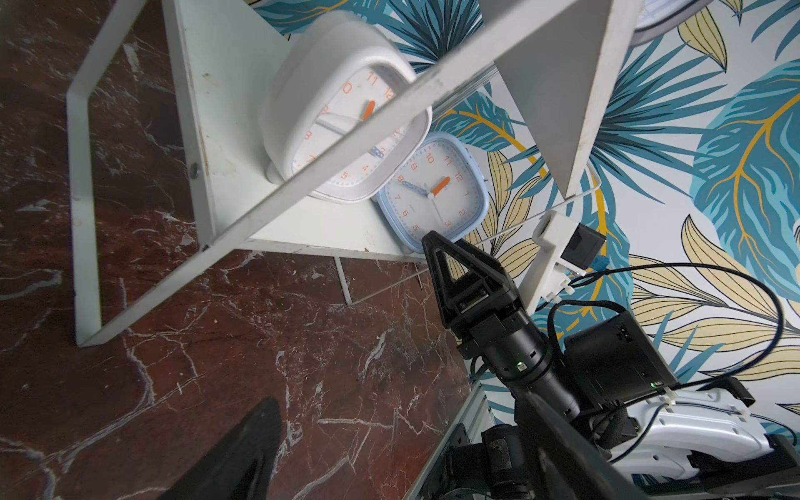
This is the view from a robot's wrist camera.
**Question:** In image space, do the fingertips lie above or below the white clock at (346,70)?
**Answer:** below

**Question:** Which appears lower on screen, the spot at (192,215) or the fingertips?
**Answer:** the fingertips

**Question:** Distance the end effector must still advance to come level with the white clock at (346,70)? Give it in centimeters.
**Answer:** 9 cm

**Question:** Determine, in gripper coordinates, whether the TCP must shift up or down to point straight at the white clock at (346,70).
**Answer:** up

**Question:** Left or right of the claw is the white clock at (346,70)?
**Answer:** left

